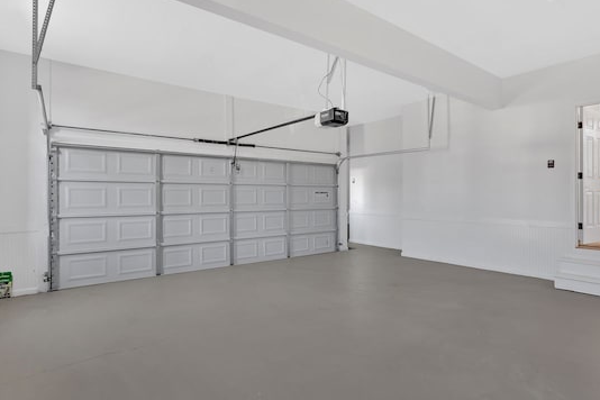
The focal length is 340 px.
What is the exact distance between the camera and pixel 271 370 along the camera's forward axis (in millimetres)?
2452

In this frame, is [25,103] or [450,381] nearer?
[450,381]

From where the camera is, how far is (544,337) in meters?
2.96

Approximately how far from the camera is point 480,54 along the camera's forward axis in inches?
181

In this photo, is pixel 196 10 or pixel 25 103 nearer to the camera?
pixel 196 10

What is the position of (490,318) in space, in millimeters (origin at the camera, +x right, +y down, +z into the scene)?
(1964, 1222, 3444)

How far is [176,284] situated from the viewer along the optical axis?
500cm

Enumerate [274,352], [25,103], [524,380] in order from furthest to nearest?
[25,103]
[274,352]
[524,380]

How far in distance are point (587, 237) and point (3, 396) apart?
264 inches

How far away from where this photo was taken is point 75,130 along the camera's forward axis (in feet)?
16.4

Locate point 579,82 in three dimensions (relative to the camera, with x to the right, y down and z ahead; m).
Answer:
(3.97, -1.67, 4.72)

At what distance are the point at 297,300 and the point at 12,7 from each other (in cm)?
445

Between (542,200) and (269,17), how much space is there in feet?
15.9

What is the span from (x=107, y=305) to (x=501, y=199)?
6.01m

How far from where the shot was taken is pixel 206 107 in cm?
621

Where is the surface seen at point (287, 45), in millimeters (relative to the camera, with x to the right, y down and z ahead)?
(-161, -1957, 4265)

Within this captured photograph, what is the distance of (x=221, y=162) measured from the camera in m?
6.39

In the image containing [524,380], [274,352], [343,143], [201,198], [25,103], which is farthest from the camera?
[343,143]

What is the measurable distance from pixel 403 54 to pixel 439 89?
92 centimetres

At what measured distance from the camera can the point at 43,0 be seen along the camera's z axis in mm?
3420

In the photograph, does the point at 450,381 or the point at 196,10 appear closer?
the point at 450,381

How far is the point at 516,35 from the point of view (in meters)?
4.04

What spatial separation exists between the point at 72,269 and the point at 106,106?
2489mm
